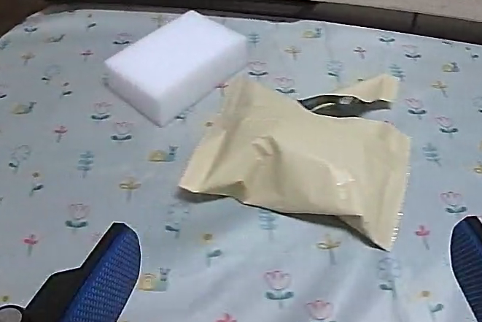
After the wrist spins the camera half a turn around its viewing axis, where would the white sponge block at (x=177, y=66) be relative to the crumpled tan wrapper: right or left?
Answer: right
If the image were mirrored left-to-right, which side would the white sponge block at (x=177, y=66) be on relative to the crumpled tan wrapper, left or right?
Answer: right
